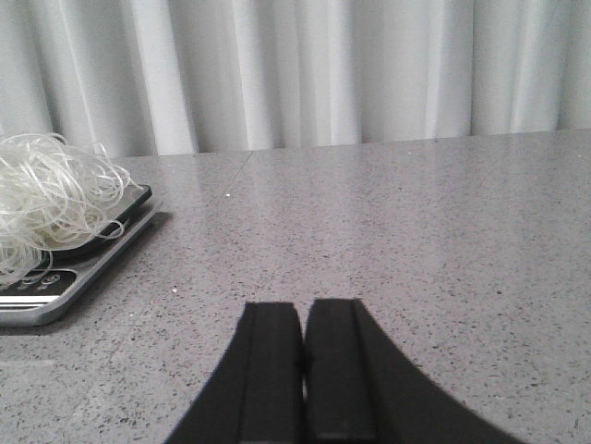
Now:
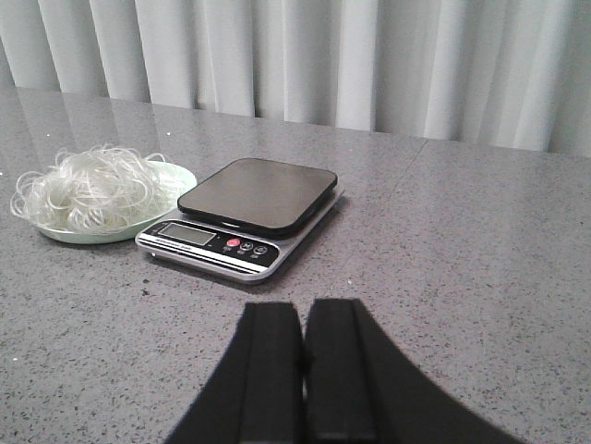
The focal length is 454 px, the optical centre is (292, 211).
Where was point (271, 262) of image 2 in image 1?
[65, 288]
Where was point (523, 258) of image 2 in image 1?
[354, 226]
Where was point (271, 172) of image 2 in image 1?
hidden
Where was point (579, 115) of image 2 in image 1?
[380, 105]
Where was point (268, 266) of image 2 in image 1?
[60, 294]
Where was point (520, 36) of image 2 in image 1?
[312, 39]
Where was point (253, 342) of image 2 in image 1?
on the gripper
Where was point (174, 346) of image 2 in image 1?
out of view
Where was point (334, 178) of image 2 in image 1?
[146, 192]
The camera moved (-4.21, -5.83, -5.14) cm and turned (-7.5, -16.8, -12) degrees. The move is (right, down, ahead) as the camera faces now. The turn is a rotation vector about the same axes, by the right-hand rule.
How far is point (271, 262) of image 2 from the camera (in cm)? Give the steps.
Match in image 1: (65, 288)
Lens distortion: small
With the camera's turn undone = (65, 288) rotated by (7.5, 16.8, 12) degrees = (210, 193)
Shift in y = 193 − 262 = -69 px
Pixels from centre = 193 − 211 = -18 px
Depth = (focal length × move down − pixels from centre × move ahead) ÷ shift = (454 × (-5.83) − (-18) × (-5.14)) ÷ (-69) = (-2646.82 − 92.52) ÷ (-69) = -2739.34 ÷ (-69) = 39.7 cm
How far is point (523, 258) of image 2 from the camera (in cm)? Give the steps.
Match in image 1: (354, 226)
Lens distortion: small
With the camera's turn undone = (354, 226) rotated by (7.5, 16.8, 12) degrees = (501, 194)
Shift in y = 194 − 258 = -64 px
Pixels from centre = 194 − 211 = -17 px
Depth = (focal length × move down − pixels from centre × move ahead) ÷ shift = (454 × (-5.83) − (-17) × (-5.14)) ÷ (-64) = (-2646.82 − 87.38) ÷ (-64) = -2734.2 ÷ (-64) = 42.7 cm
